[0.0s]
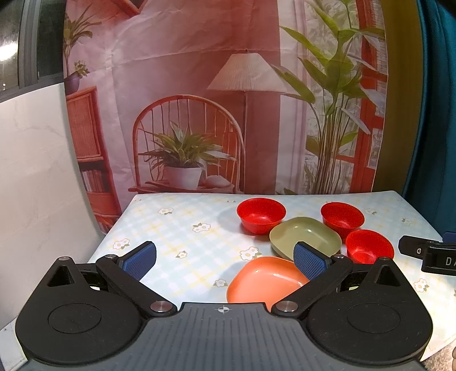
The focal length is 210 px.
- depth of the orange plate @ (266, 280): 0.365 m
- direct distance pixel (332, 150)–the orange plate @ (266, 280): 0.507 m
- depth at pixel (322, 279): 0.074 m
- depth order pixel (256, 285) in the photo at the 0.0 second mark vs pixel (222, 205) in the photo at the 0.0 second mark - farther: pixel (222, 205) in the photo at the 0.0 second mark
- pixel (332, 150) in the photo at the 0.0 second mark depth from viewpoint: 0.647 m
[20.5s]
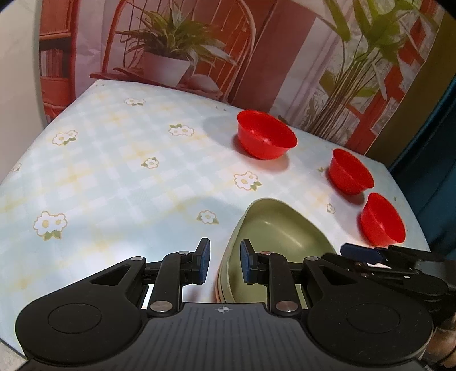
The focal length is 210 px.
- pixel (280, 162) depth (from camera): 0.395 m
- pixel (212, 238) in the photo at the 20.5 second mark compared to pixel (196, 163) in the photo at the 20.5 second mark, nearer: pixel (212, 238) in the photo at the 20.5 second mark
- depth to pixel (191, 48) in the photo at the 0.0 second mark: 0.551 m
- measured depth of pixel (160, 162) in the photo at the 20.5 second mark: 0.298 m
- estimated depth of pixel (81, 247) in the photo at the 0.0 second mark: 0.986 m
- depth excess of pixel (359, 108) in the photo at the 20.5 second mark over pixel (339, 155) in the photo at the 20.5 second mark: 0.109 m
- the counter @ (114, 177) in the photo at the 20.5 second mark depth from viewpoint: 0.255 m
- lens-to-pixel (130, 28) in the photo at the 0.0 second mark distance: 0.522 m
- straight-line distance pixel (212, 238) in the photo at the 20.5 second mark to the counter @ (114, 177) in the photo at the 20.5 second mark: 0.151 m
